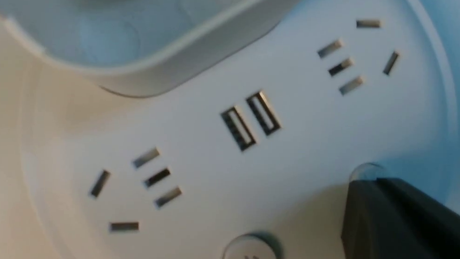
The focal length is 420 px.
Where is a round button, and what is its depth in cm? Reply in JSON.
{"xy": [362, 171], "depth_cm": 12.4}
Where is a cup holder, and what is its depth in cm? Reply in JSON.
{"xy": [207, 31], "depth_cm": 7.7}
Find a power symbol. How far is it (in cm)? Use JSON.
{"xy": [251, 254], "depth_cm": 12.0}
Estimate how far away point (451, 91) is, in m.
0.133
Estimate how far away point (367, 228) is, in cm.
9.7
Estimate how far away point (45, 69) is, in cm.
12.1
